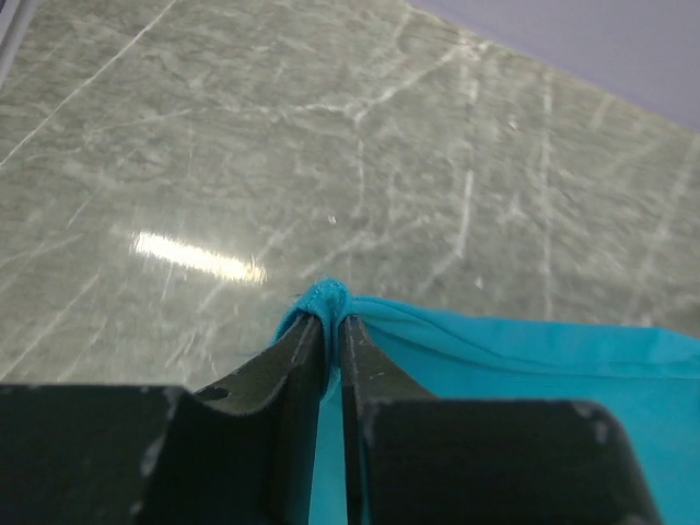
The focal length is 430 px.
pixel (290, 41) vs pixel (641, 219) nearer: Pixel (290, 41).
pixel (256, 286) vs pixel (610, 273) nearer: Pixel (256, 286).
pixel (191, 348) depth from viewpoint: 399 millimeters.
pixel (641, 219) ↔ pixel (28, 295) distance: 676 millimeters.
pixel (362, 197) depth (from camera): 452 millimeters.
Euclidean pixel (362, 197)–pixel (610, 273): 321 millimeters.
depth to pixel (28, 295): 373 millimeters.
